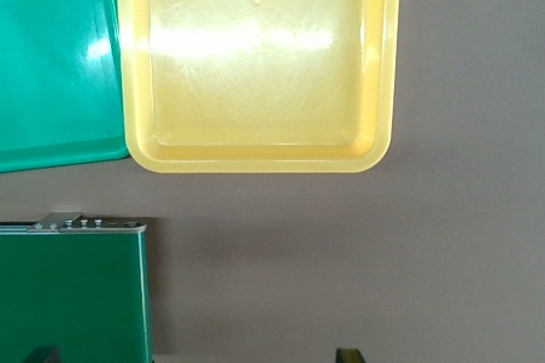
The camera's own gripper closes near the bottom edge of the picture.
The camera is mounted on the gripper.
Which way and how far, horizontally and vertically, to line the fingers up with the yellow tray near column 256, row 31? Roughly is fine.
That's 4 cm to the right and 18 cm up.

Guess how far the yellow tray is from the lens. Roughly is fine.
Roughly 47 cm.

